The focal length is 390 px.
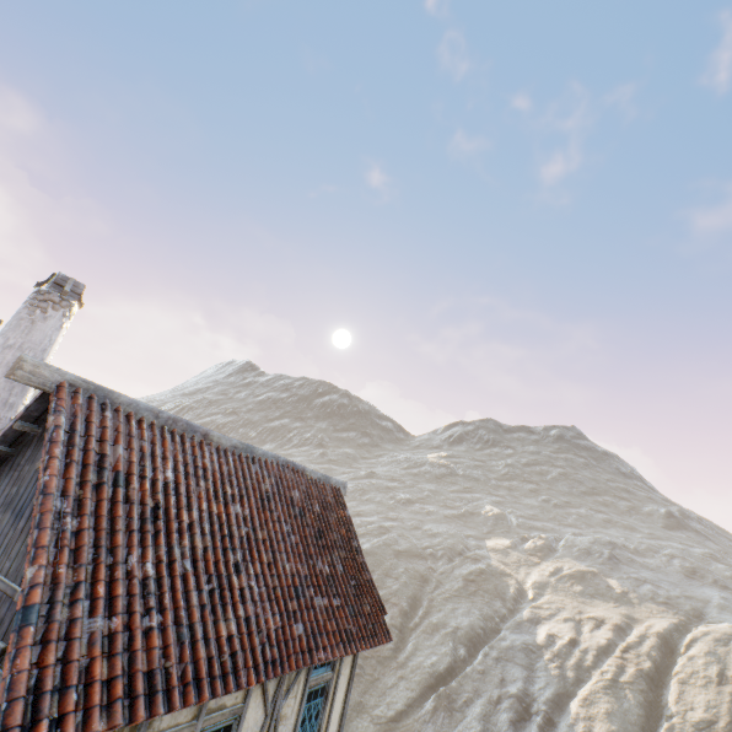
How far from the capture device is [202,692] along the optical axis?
4.49 meters

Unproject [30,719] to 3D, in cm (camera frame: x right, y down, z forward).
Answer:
(-268, 283, 321)

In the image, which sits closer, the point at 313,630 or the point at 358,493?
the point at 313,630

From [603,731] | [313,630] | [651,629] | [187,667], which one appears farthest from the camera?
[651,629]

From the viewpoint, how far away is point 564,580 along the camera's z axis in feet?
135

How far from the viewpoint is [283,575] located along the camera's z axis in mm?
7010

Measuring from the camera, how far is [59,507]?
4.46 meters

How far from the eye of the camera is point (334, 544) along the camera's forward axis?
9.21 meters

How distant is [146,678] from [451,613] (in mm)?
35541

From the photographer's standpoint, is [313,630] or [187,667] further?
[313,630]

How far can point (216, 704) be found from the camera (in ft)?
17.0

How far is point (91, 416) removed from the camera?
5.37 meters

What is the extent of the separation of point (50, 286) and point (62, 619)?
599 centimetres

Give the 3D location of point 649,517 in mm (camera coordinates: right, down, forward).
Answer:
(51510, 27740, 71384)

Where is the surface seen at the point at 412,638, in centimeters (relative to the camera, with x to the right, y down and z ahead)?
(356, 2098, 3052)

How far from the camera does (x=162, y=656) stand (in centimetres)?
440

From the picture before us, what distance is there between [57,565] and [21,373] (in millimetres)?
2357

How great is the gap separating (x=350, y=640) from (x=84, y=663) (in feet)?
16.4

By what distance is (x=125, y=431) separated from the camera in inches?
229

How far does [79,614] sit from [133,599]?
0.61 m

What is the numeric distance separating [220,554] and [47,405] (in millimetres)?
3194

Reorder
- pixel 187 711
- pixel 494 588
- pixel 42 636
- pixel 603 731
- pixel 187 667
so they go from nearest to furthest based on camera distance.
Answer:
pixel 42 636 < pixel 187 667 < pixel 187 711 < pixel 603 731 < pixel 494 588

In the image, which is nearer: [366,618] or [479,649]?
[366,618]
